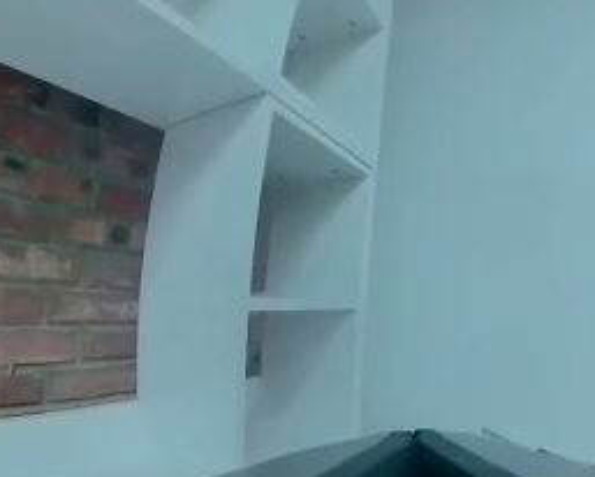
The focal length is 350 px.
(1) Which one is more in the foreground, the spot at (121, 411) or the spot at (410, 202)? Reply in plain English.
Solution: That would be the spot at (121, 411).
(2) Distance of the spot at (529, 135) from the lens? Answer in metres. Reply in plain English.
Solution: That's 0.724 m.
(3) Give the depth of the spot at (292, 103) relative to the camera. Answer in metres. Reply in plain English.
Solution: I'd estimate 0.467 m.
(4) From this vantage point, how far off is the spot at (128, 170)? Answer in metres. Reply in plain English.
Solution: It's 0.602 m away.
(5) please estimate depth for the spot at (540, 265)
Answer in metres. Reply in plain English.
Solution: That's 0.660 m.
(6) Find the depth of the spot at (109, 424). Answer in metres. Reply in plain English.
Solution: Somewhere near 0.468 m.
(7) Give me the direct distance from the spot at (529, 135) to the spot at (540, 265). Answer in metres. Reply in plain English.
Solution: Around 0.335 m.
